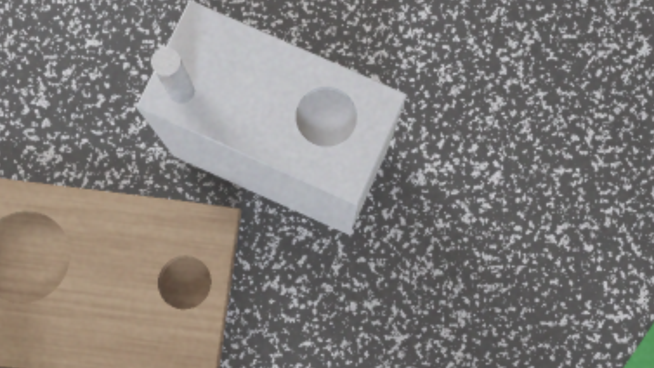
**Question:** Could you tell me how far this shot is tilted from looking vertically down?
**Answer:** approx. 9°

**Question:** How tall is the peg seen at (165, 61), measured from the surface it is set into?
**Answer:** approx. 31 mm

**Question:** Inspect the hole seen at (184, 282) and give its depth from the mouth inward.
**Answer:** approx. 7 mm

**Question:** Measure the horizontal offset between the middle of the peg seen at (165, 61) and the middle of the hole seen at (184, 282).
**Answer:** approx. 50 mm

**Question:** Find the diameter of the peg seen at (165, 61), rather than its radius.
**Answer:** approx. 7 mm

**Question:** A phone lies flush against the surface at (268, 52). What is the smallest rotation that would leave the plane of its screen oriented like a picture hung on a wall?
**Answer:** approx. 90°

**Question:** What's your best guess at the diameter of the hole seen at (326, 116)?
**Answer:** approx. 17 mm

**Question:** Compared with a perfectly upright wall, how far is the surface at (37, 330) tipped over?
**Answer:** approx. 90°

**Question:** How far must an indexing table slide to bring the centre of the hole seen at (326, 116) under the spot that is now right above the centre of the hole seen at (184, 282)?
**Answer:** approx. 63 mm

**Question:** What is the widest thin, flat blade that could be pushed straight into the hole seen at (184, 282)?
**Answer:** approx. 18 mm

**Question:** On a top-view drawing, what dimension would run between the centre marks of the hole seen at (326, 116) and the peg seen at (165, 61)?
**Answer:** approx. 41 mm

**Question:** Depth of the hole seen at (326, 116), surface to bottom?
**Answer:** approx. 3 mm

